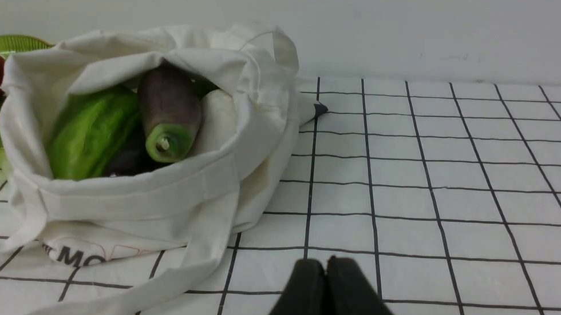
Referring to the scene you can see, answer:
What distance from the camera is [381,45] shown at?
562 mm

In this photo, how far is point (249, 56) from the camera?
399 mm

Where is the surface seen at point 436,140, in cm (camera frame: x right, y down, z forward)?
(14.4, -1.6, 47.3)

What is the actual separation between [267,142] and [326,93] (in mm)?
197

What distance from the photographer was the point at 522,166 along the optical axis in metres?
0.434

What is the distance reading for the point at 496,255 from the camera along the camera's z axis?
1.141 ft

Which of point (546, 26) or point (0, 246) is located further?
point (546, 26)

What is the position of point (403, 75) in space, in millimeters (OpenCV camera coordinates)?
(138, -93, 580)

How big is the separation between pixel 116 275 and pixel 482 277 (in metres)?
0.236

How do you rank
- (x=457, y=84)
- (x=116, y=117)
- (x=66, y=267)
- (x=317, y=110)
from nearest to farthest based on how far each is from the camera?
(x=66, y=267)
(x=116, y=117)
(x=317, y=110)
(x=457, y=84)

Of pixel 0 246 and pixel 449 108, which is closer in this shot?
pixel 0 246

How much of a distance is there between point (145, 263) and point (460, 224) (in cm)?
22.4

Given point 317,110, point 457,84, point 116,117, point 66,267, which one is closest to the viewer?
point 66,267

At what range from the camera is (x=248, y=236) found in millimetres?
372

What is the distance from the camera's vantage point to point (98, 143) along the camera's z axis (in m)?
0.392

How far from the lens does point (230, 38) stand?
44.7cm

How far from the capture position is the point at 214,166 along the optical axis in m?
0.334

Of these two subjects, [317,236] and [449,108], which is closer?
[317,236]

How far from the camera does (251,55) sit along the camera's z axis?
406 mm

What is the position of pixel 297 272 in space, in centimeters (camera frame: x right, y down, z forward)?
(0.4, 2.3, 10.4)

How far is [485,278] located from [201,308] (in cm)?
18.2

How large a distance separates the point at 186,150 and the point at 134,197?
0.047 m

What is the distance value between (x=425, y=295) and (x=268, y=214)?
13.0 cm
